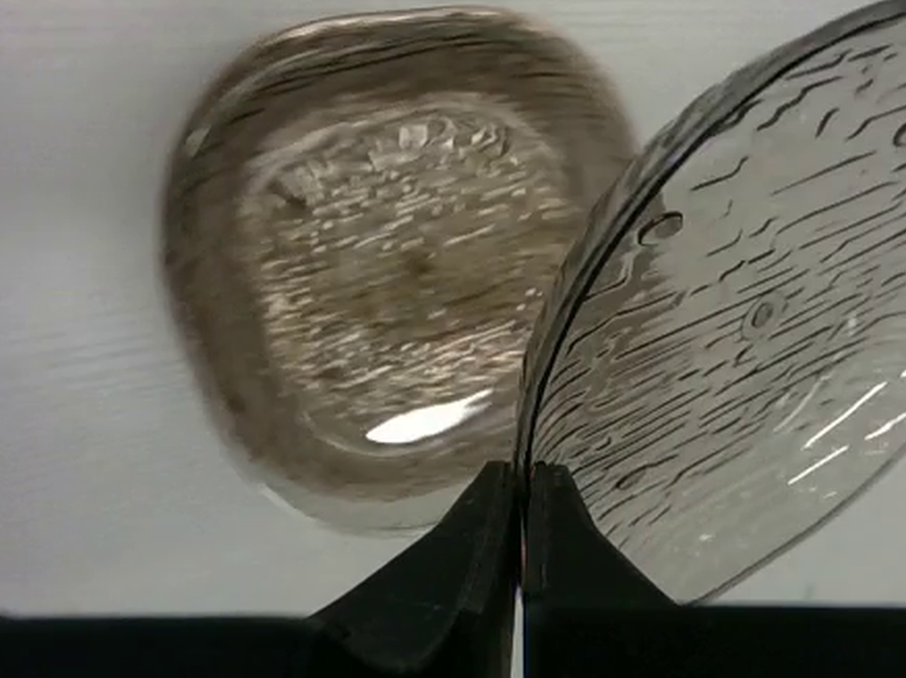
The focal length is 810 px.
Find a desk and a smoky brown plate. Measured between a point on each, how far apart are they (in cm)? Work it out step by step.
Desk: at (32, 137), depth ≈ 21.3 cm
Smoky brown plate: at (377, 251), depth ≈ 25.6 cm
Gap across the image ≈ 8.6 cm
Depth gap = 25.6 - 21.3 = 4.3 cm
Distance = sqrt(gap across the image^2 + depth gap^2) = sqrt(8.6^2 + 4.3^2) = 9.6 cm
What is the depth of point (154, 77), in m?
0.219
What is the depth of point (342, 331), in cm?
25.8
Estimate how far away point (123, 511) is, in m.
0.258
